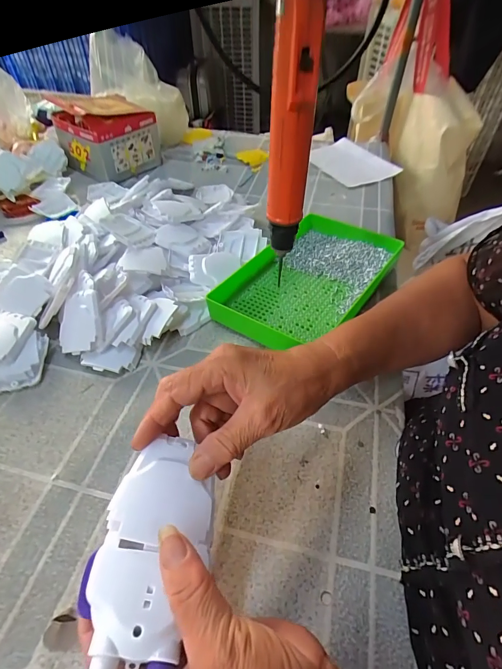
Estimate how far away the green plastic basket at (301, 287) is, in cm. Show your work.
Opposite edges: (211, 317), (402, 242)
Physical span ≈ 26.1 cm
Span in pixels = √((402 - 211)² + (317 - 242)²) = 205 px
Focal length ≈ 360 px
Distance = focal length · physical span / span in pixels = 360 · 26.1 / 205 = 45.8 cm
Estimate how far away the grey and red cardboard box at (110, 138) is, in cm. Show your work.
Opposite edges: (57, 138), (159, 138)
Physical span ≈ 18.3 cm
Span in pixels = 159 - 57 = 102 px
Distance = focal length · physical span / span in pixels = 360 · 18.3 / 102 = 64.6 cm
